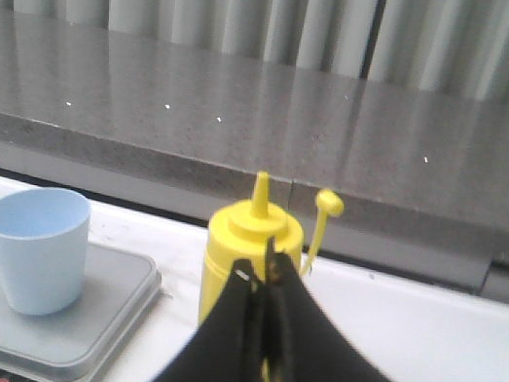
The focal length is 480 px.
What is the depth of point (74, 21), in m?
1.29
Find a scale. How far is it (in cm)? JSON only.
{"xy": [9, 359], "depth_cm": 35.0}
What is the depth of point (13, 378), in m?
0.35
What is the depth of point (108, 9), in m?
1.30
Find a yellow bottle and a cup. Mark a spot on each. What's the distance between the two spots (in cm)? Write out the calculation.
Yellow bottle: pixel (242, 226), depth ≈ 29.0 cm
Cup: pixel (35, 227), depth ≈ 39.0 cm
Offset across the image ≈ 17.0 cm
Depth offset = 39.0 - 29.0 = 10.0 cm
Straight-line distance = √(offset across the image² + depth offset²) = √(17.0² + 10.0²) = 19.7 cm
